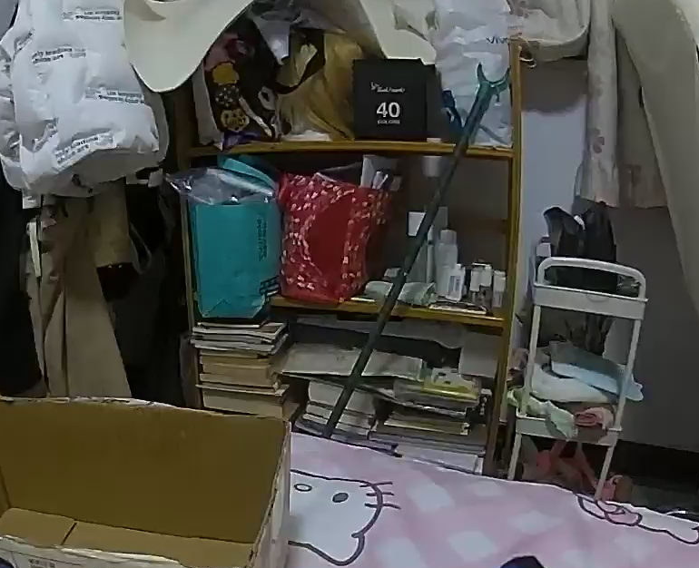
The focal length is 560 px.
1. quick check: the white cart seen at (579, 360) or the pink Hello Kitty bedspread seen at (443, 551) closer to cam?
the pink Hello Kitty bedspread
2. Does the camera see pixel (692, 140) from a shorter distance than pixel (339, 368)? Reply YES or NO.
YES
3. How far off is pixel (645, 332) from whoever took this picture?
122.3 centimeters
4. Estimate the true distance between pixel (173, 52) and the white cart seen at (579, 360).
94.0 centimeters
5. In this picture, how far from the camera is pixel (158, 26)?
104.6 centimeters
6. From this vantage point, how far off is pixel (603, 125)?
107.3 centimeters
